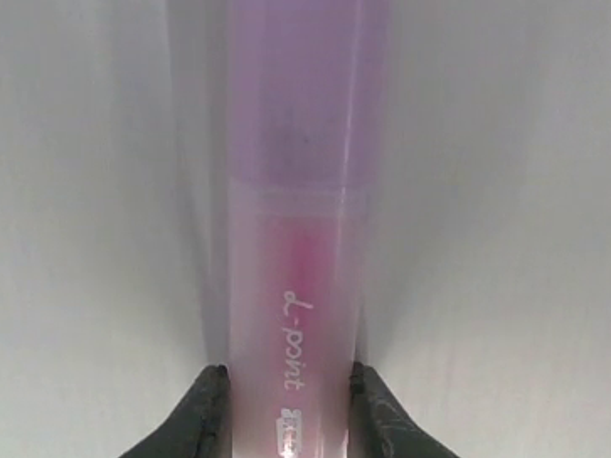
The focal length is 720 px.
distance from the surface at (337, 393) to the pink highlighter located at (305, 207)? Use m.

Roughly 0.04 meters.

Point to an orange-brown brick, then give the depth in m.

Orange-brown brick not visible.

